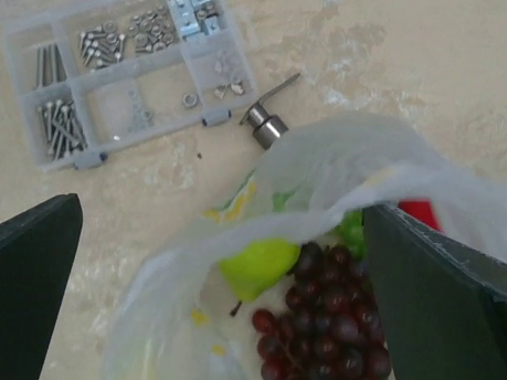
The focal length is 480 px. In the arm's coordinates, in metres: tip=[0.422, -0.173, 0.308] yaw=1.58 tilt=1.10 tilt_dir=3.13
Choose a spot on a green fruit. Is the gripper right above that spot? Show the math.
Green fruit: at (259, 262)
Going straight down, the gripper lands at: (220, 235)
Offset right in the picture ≈ 0.029 m
Offset up in the picture ≈ -0.021 m
Picture right, in the arm's axes = (cos(yaw), sin(yaw)) = (cos(1.58), sin(1.58)) = (-0.009, 1.000)
Picture up, in the arm's axes = (-sin(yaw), cos(yaw)) = (-1.000, -0.009)
Move = offset right × picture right + offset up × picture up = 0.029 × (-0.009, 1.000) + (-0.021) × (-1.000, -0.009) = (0.021, 0.029) m
Goal = tip + move = (0.422, -0.173) + (0.021, 0.029) = (0.443, -0.144) m
Distance to move = √(0.021² + 0.029²) = 0.036 m
Lined up (within 0.02 m)? 0.036 ≥ 0.02, so no
